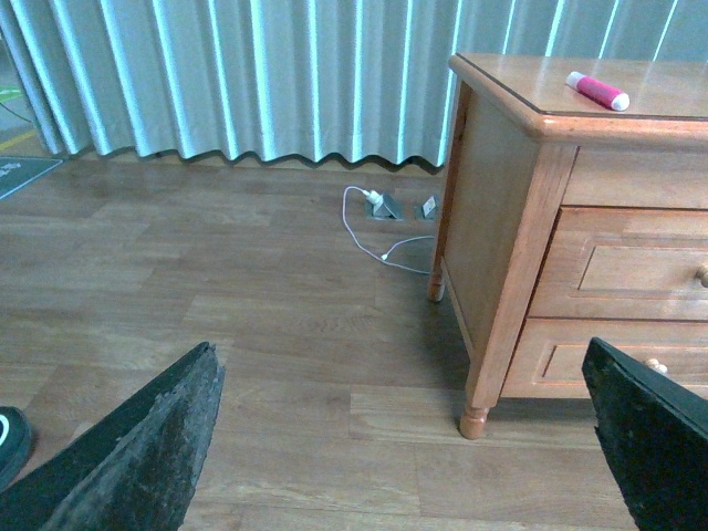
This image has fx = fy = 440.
Input: Is point (397, 51) located more distant from the camera compared to point (70, 481)? Yes or no?
Output: yes
Input: Say the depth of point (247, 424). [m]
Output: 0.73
Input: Check whether the distance from the camera to point (418, 511) is below 1.1 meters. Yes or no?
Output: yes
Input: distance camera point (123, 146)
[m]
Output: 1.67
Input: How far away from the viewer does point (373, 231) sit in m?
Output: 1.30
